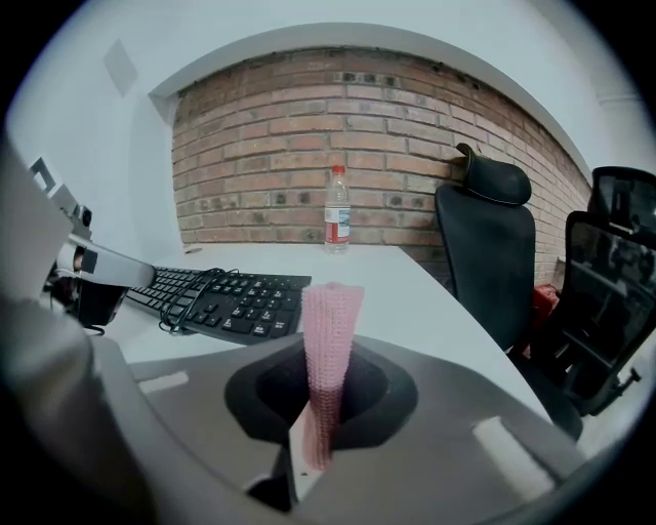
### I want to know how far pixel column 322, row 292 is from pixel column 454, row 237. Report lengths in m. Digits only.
0.390

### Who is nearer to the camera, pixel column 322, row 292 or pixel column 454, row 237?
pixel column 322, row 292

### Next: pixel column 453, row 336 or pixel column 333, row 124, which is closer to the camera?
pixel column 453, row 336

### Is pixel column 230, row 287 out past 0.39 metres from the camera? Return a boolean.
false

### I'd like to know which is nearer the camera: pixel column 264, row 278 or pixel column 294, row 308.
pixel column 294, row 308

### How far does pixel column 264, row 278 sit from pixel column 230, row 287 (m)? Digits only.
0.054

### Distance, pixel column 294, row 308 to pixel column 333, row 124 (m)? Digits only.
0.510

